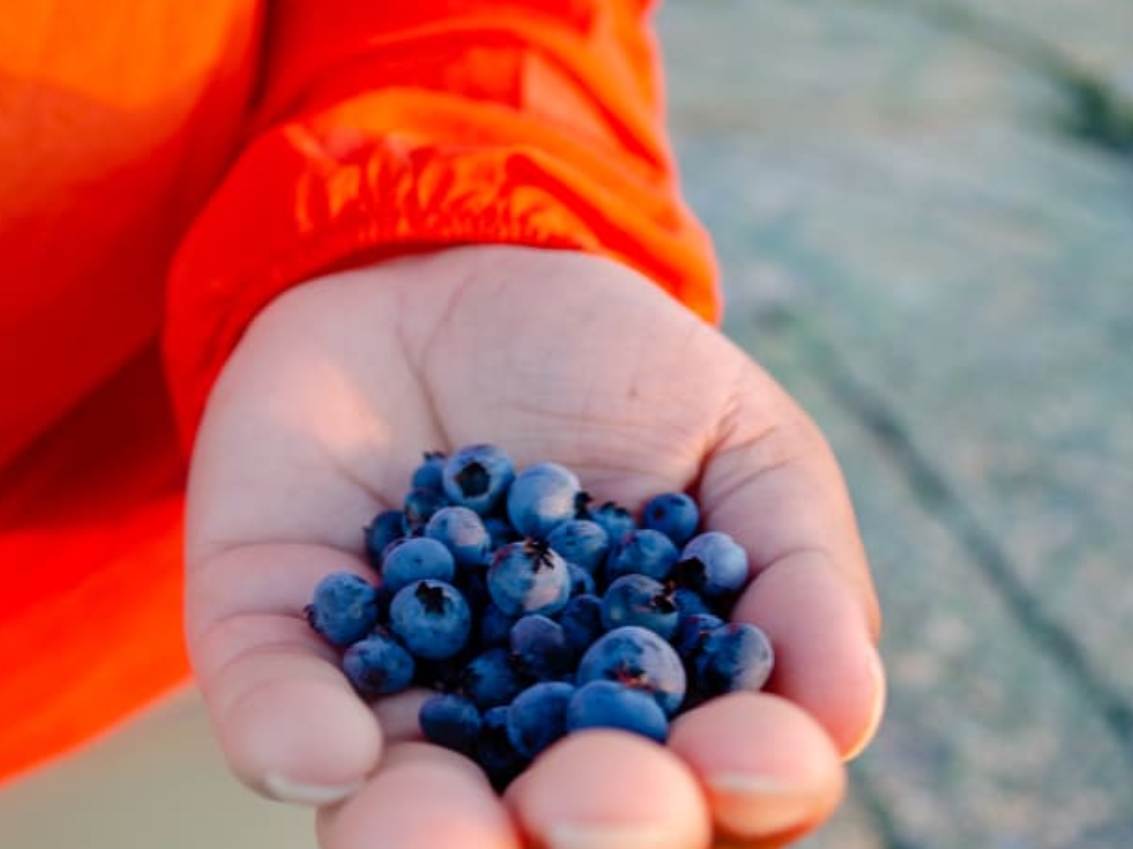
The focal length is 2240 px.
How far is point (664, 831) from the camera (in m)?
0.197
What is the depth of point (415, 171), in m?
0.262
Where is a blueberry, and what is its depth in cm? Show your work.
Position in the image: (636, 664)
Edge pixels: (589, 647), (684, 682)
Size in the image = √((684 − 589)² + (682 − 647)²) = 101 px
Actual size ≈ 1.0 cm
Distance from the camera = focal length × actual size / size in the image = 2240 × 1.0 / 101 = 22.2 cm
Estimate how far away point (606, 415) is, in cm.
25.8
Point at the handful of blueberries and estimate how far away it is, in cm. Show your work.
Position in the image: (541, 608)
Edge pixels: (314, 593), (764, 634)
Size in the image = √((764 − 314)² + (634 − 593)²) = 452 px
Actual size ≈ 4.8 cm
Distance from the camera = focal length × actual size / size in the image = 2240 × 4.8 / 452 = 23.8 cm
